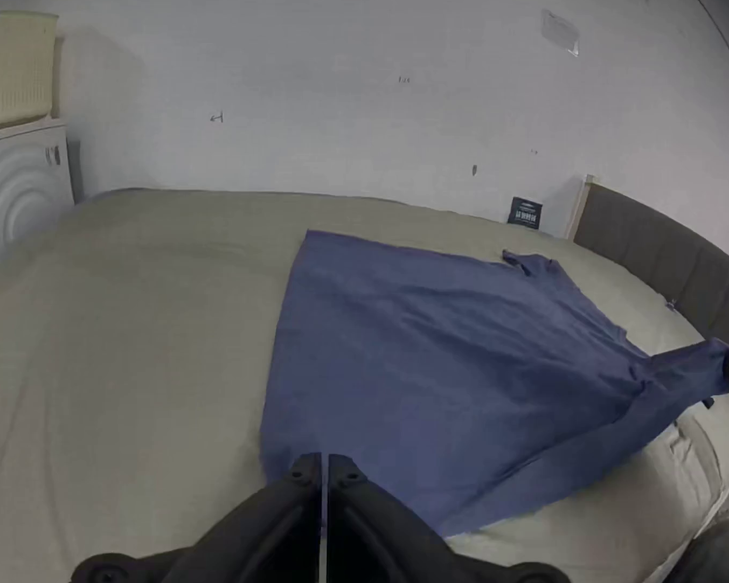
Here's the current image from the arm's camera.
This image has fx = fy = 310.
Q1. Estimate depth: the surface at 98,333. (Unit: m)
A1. 0.250

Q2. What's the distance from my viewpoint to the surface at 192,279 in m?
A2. 0.375

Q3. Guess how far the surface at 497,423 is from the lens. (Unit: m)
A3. 0.251

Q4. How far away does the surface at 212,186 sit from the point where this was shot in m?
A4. 1.023

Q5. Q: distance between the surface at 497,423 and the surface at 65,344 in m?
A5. 0.460

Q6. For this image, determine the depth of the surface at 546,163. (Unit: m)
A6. 1.167

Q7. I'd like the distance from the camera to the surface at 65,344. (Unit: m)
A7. 0.222

